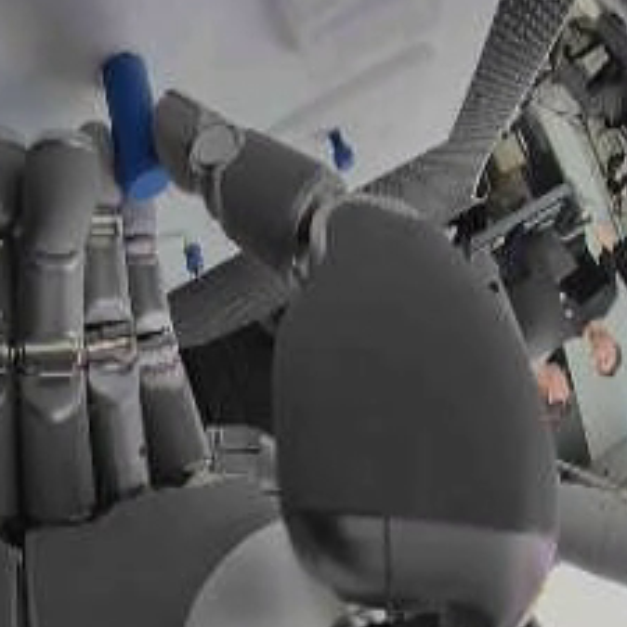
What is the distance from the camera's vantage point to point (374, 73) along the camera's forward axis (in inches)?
7.59

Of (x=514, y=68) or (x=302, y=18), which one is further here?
(x=514, y=68)

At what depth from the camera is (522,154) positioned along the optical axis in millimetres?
1338

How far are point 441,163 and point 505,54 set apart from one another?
15.5cm

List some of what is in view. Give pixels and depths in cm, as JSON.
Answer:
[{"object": "small blue peg", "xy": [126, 124], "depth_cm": 10.2}]

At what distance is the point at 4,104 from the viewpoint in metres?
0.097

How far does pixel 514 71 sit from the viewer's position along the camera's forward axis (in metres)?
0.287

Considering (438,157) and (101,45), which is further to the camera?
(438,157)

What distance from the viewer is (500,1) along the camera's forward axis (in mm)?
194

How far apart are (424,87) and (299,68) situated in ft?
0.367

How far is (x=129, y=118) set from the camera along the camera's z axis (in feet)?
0.338

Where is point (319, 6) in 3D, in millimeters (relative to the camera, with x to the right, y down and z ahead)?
(7, -103, 138)

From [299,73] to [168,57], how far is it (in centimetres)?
6.8

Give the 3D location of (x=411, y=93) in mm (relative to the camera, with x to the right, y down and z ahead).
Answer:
(70, -114, 232)

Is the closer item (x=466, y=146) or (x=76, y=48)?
(x=76, y=48)

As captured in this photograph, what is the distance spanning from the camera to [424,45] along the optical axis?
19.1 cm

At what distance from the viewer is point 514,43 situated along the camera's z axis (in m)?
0.245

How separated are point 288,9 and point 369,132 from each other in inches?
5.12
